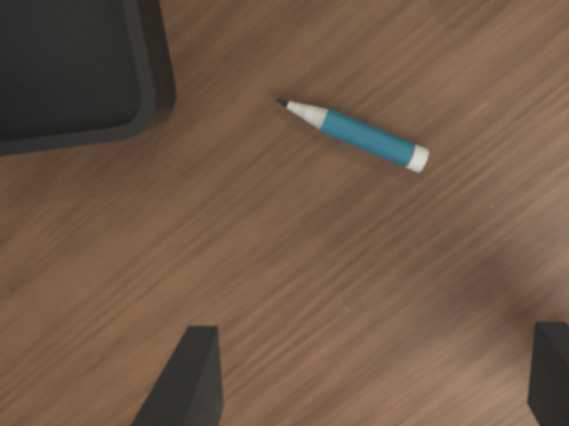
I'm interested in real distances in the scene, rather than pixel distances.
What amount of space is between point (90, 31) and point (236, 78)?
0.310ft

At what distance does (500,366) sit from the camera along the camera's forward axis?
1.363 ft

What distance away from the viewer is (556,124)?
0.368 metres

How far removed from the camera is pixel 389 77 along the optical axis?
1.208 feet

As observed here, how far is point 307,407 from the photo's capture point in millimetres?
435

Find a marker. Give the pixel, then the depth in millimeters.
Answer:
[361,135], 363 millimeters

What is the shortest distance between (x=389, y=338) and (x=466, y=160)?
0.139 metres

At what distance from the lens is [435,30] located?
0.358 meters

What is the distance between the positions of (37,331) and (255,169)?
200mm

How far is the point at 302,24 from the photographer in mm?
364

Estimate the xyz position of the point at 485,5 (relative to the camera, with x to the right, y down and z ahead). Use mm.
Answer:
(125, -129, 352)

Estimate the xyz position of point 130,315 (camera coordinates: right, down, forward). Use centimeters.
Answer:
(-11.0, 7.3, 42.5)

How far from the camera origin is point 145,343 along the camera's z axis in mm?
430

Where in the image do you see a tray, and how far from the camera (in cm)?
[26,20], 37.3 cm

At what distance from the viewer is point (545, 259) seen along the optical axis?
1.286 feet
